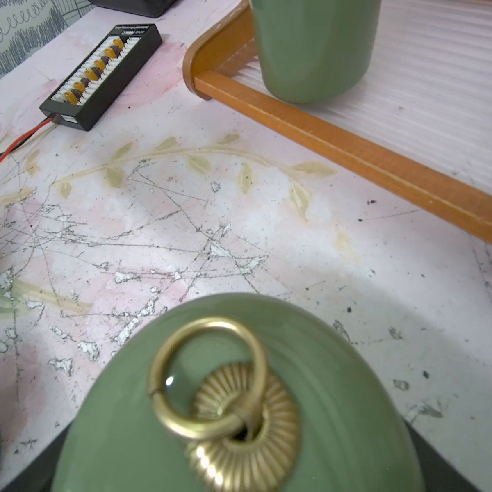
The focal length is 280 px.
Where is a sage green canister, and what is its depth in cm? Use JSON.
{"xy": [313, 36], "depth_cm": 14.8}
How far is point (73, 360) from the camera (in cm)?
17.0
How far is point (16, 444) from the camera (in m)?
0.156
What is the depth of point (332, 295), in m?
0.147
